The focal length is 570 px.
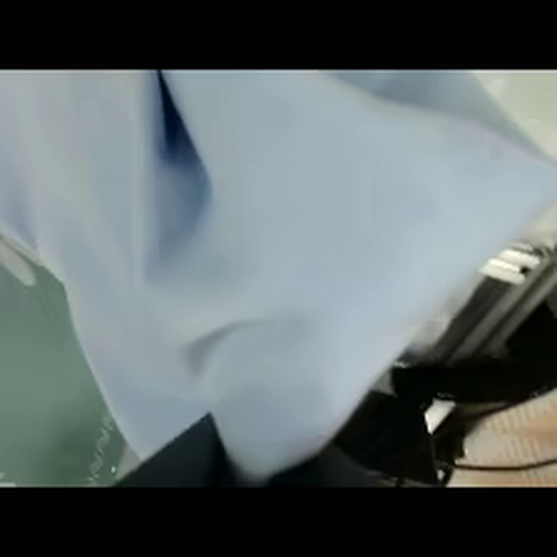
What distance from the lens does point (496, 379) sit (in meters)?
0.47

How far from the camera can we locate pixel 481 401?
48.4 cm
